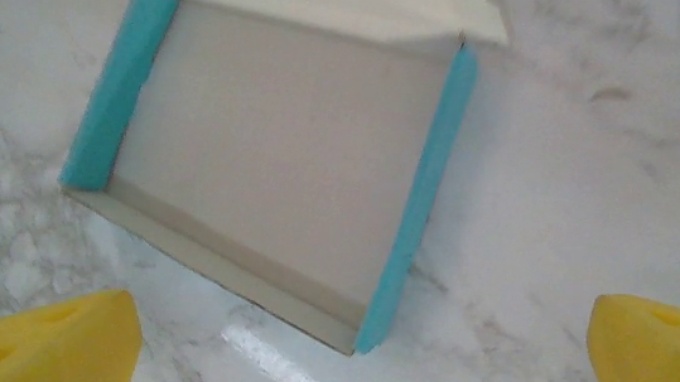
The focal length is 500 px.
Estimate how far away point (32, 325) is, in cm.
7.5
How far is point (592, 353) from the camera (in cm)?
9.3
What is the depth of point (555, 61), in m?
0.213
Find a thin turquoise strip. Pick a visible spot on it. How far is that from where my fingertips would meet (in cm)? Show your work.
Where the fingertips would meet: at (363, 317), depth ≈ 9.3 cm
Thin turquoise strip: at (459, 81), depth ≈ 20.7 cm
Forward = object depth − fingertip depth = 20.7 − 9.3 = 11.4 cm
Right of the fingertips ≈ 4.1 cm
Down from the fingertips ≈ -5.5 cm
Straight-line distance = √(forward² + right² + down²) = √(11.4² + 4.1² + (-5.5)²) = 13.3 cm
